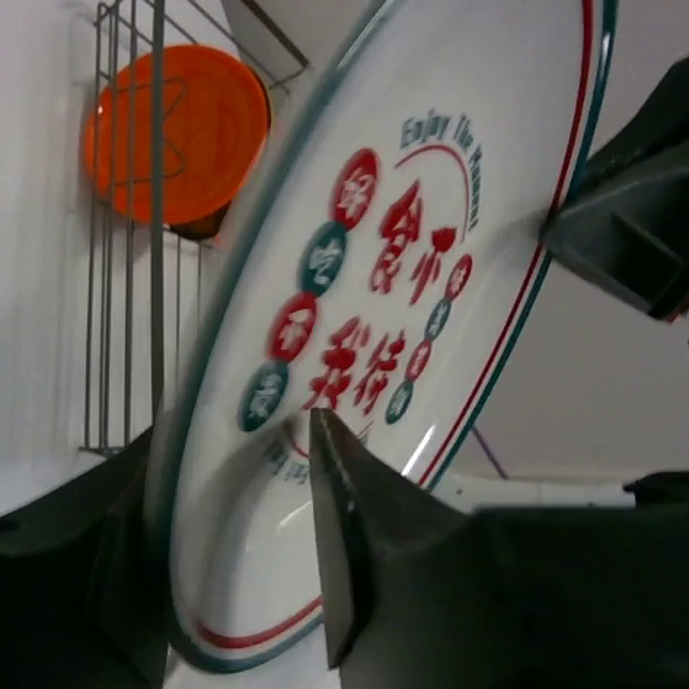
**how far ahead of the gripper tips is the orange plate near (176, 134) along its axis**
322 millimetres

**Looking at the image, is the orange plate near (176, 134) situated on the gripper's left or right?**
left

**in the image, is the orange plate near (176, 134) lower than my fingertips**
no

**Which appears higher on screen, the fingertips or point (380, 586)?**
the fingertips

